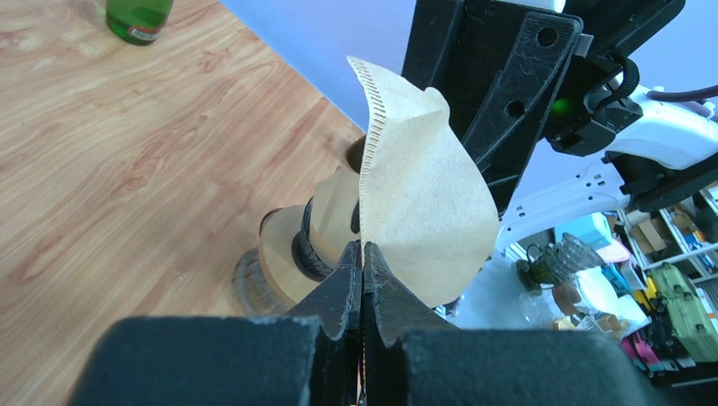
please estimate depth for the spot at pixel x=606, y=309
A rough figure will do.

about 801 mm

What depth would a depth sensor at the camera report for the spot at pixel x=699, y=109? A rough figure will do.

about 373 mm

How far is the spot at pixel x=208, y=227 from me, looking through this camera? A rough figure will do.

about 436 mm

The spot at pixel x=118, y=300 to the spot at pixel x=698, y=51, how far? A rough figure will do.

about 871 mm

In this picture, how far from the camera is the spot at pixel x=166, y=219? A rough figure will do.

about 407 mm

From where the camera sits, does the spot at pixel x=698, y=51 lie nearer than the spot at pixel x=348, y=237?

nope

